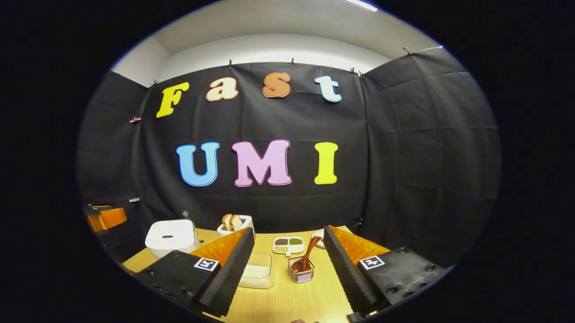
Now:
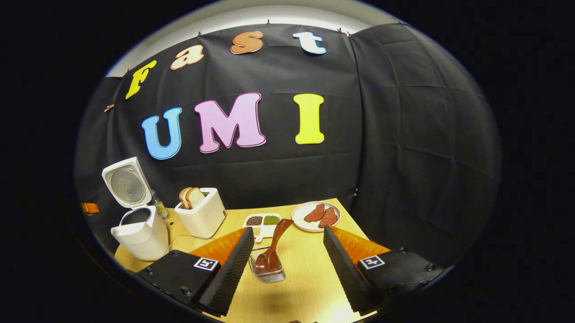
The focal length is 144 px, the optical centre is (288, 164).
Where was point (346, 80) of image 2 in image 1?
[356, 127]
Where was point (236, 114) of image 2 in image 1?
[268, 157]
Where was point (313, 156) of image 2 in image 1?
[328, 193]
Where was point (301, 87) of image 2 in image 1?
[321, 135]
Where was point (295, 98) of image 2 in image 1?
[316, 146]
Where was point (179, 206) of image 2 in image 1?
[221, 228]
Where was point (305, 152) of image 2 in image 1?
[321, 191]
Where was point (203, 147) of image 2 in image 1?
[238, 181]
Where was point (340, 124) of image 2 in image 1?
[350, 167]
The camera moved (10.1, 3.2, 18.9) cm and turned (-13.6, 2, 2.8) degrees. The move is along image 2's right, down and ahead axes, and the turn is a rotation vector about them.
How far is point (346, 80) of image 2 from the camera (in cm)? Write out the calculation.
Match in image 1: (356, 127)
Lens distortion: too large to triangulate
Depth ≈ 69.5 cm
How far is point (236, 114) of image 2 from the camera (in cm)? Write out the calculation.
Match in image 1: (268, 157)
Lens distortion: too large to triangulate
Depth ≈ 63.6 cm
